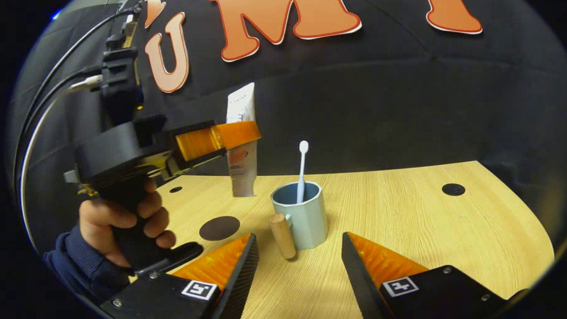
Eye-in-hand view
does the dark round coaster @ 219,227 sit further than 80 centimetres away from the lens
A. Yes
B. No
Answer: B.
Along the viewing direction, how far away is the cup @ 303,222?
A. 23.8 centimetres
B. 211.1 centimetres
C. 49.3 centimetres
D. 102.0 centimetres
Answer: A.
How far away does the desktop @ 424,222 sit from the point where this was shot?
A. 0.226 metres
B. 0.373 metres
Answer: A.
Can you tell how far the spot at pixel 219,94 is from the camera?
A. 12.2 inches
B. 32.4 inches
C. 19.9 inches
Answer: C.
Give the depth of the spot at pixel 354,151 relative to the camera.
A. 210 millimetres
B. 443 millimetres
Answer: B.
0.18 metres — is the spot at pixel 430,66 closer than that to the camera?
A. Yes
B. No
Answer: B.
